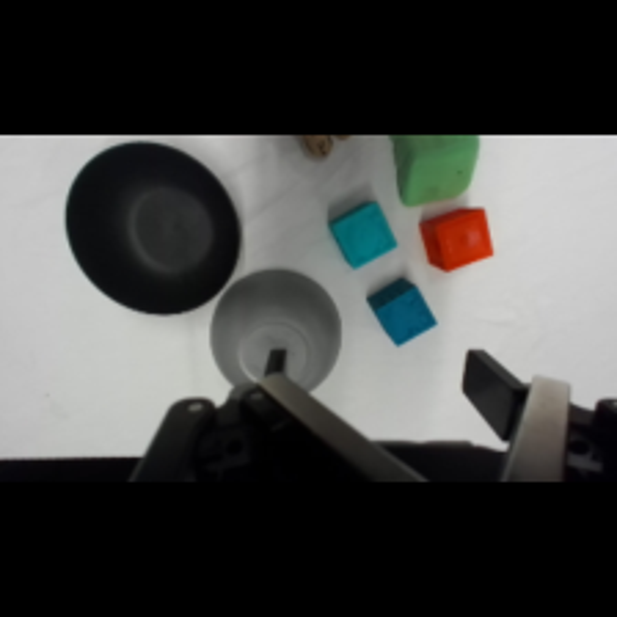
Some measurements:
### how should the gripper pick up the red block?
grip it gently across two opposite sides

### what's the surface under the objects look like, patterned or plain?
plain white, faint creases

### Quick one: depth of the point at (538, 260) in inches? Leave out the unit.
17.4

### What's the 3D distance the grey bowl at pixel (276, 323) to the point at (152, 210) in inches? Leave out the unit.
7.9

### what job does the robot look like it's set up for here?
probably picking up blocks and placing them in bowls

